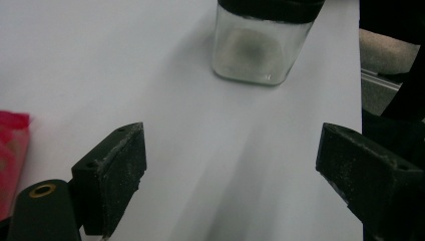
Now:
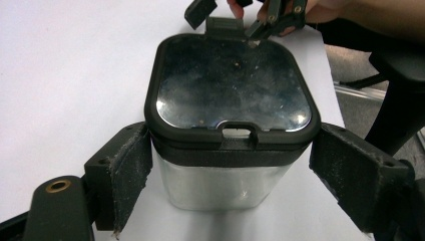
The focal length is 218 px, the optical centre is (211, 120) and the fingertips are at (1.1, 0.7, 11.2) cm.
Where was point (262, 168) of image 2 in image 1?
[286, 24]
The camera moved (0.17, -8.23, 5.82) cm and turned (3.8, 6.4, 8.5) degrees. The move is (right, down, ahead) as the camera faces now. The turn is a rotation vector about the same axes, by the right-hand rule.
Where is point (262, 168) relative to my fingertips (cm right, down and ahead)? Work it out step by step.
Match in image 1: (286, 24)
Lens distortion: small
Corrected for the turn = (286, 24) rotated by (-3.8, -6.4, -8.5) degrees = (245, 35)
Parallax in y = 35 - 168 = -133 px
Pixels from centre = 35 - 120 = -85 px
Depth = (focal length · move down - pixels from centre · move ahead) / parallax = (218 · (-8.23) - (-85) · 5.82) / (-133) = (-1794.14 - (-494.7)) / (-133) = -1299.44 / (-133) = 9.8 cm
Right of the camera = (x - centre x) · depth / focal length = (262 - 211) · 9.8 / 218 = 2.3 cm
Down from the camera = (y - centre y) · depth / focal length = (168 - 120) · 9.8 / 218 = 2.2 cm
Offset = (right, down, depth) - fingertips = (2.3, 2.2, 9.8) - (1.1, 0.7, 11.2) = (1.2, 1.5, -1.4) cm
Between the fingers? yes
